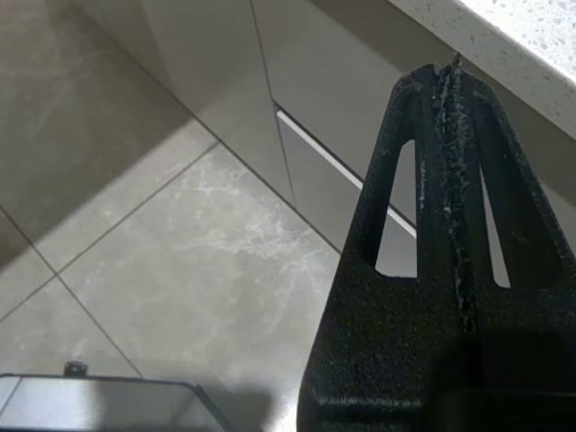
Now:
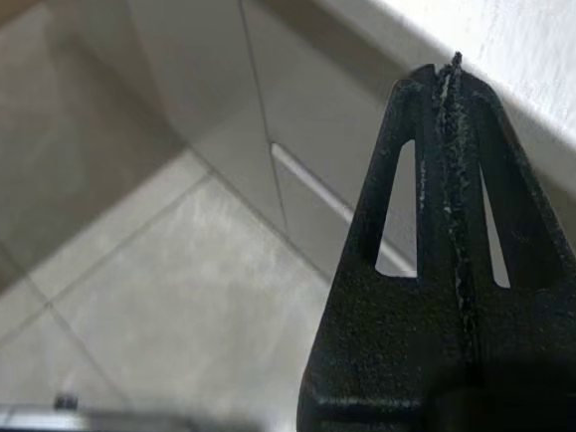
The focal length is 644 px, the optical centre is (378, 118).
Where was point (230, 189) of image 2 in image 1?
[236, 159]
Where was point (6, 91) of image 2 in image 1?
[9, 61]
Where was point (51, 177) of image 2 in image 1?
[56, 147]
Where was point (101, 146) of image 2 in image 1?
[106, 116]
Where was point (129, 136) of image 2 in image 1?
[134, 106]
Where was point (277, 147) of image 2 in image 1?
[283, 114]
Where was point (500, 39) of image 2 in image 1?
out of view
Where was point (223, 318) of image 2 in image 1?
[231, 286]
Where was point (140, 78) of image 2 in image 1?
[143, 46]
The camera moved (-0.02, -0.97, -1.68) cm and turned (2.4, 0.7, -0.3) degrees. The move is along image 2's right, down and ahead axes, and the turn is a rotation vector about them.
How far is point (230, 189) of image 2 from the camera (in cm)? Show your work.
In image 1: (236, 159)
Lens distortion: small
With the camera's turn undone = (236, 159) rotated by (-2.4, -0.7, 0.3) degrees = (227, 186)
Parallax in x = 227 − 230 = -3 px, too small to triangulate
Depth by eye ≈ 121.3 cm
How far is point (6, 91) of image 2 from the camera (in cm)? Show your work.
In image 1: (9, 61)
Lens distortion: small
With the camera's turn undone = (9, 61) rotated by (-2.4, -0.7, 0.3) degrees = (0, 86)
Parallax in x = 0 − 6 = -6 px, too small to triangulate
Depth by eye ≈ 130.2 cm
